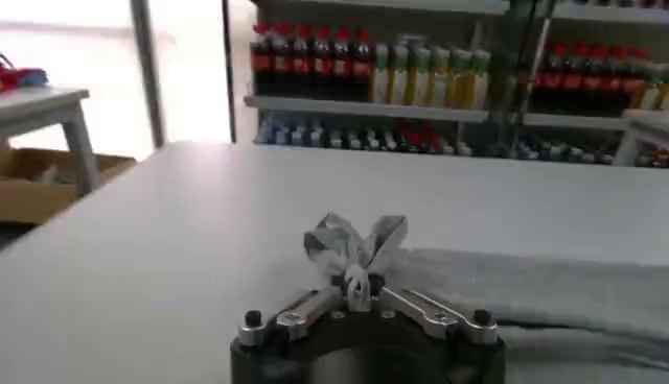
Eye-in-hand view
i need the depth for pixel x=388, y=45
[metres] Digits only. 1.27
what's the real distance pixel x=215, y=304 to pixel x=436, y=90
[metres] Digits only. 1.19
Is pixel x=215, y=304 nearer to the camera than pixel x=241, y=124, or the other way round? pixel x=215, y=304
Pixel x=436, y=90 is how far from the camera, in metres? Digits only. 1.24
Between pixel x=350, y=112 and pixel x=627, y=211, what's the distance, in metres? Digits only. 0.95
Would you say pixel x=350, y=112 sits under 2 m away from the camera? yes
